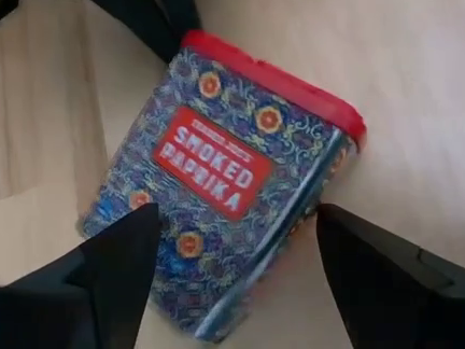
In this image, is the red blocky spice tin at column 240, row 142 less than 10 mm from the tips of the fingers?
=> No
